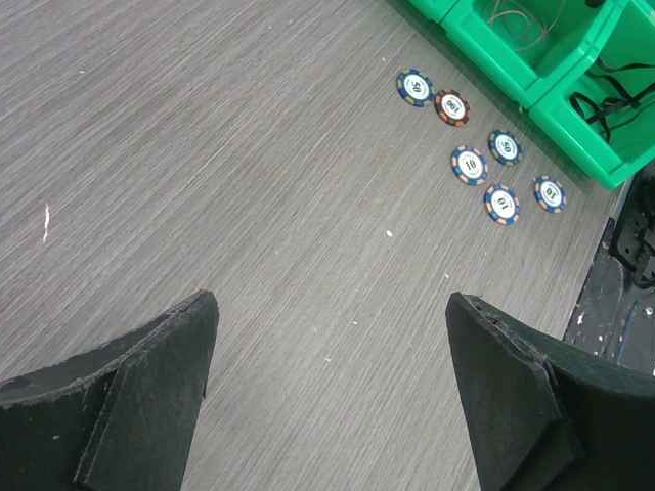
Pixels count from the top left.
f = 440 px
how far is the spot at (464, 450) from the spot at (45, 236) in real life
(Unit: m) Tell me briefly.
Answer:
About 0.329 m, straight-line.
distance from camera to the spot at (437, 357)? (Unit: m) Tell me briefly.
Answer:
Roughly 0.348 m from the viewpoint.
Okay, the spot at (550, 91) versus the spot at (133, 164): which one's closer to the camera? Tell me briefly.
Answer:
I'd say the spot at (133, 164).
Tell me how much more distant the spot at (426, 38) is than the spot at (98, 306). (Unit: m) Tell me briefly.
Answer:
The spot at (426, 38) is farther by 0.163 m.
